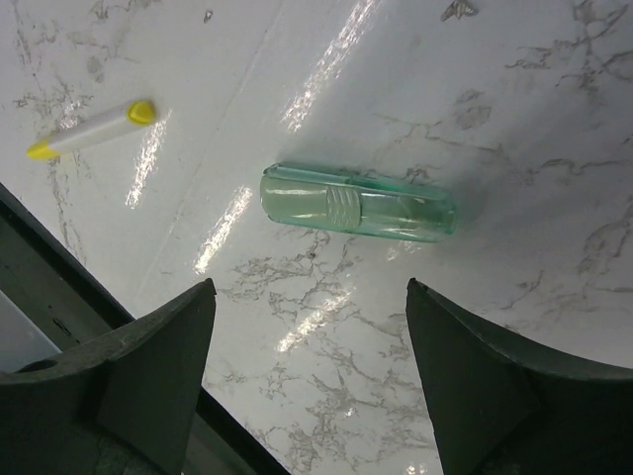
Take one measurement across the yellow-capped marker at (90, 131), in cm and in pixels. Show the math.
Physical size ≈ 1.3 cm
Endpoints: (86, 121), (95, 144)
Size in the image = √((95 − 86)² + (144 − 121)²) = 25 px
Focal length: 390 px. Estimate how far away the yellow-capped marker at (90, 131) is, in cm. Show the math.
Distance from the camera = focal length × physical size / size in the image = 390 × 1.3 / 25 = 20.3 cm
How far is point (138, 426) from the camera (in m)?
0.085
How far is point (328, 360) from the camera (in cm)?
22.5
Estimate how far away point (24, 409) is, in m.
0.052
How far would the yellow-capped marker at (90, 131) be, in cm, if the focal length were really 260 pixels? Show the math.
Distance from the camera = focal length × physical size / size in the image = 260 × 1.3 / 25 = 13.5 cm
